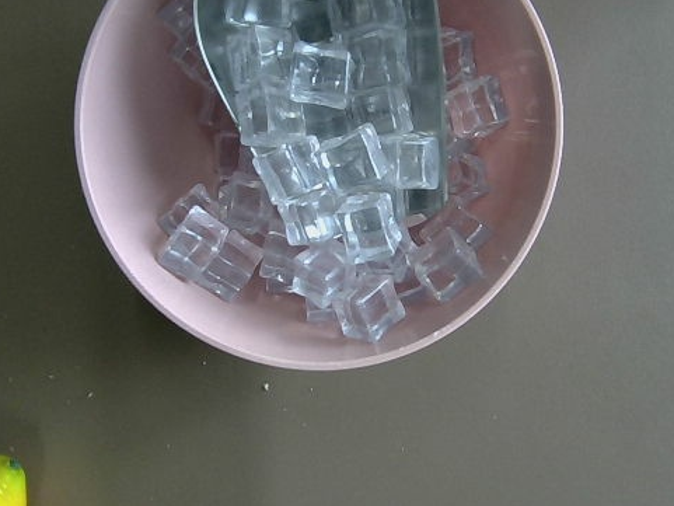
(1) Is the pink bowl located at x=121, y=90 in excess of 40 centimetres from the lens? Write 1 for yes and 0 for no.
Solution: 0
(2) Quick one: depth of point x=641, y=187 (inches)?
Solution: Its depth is about 14.2 inches.
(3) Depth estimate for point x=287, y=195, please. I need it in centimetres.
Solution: I'd say 27.9 centimetres.
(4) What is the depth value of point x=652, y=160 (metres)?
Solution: About 0.361 metres.
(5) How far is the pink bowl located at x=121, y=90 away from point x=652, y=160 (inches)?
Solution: They're about 11.2 inches apart.
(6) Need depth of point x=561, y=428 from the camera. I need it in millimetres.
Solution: Looks like 368 millimetres.
